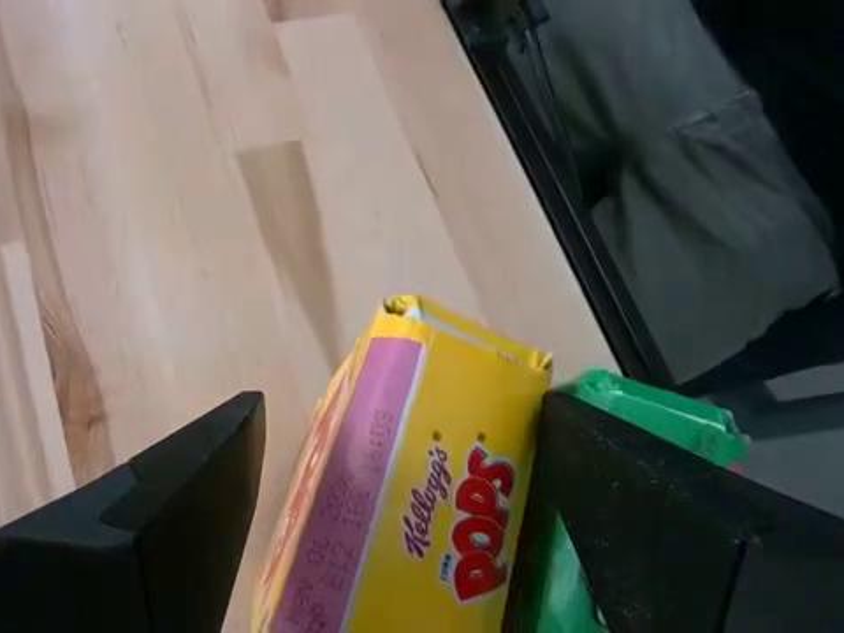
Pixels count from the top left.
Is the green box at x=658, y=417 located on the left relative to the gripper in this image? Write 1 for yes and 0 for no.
0
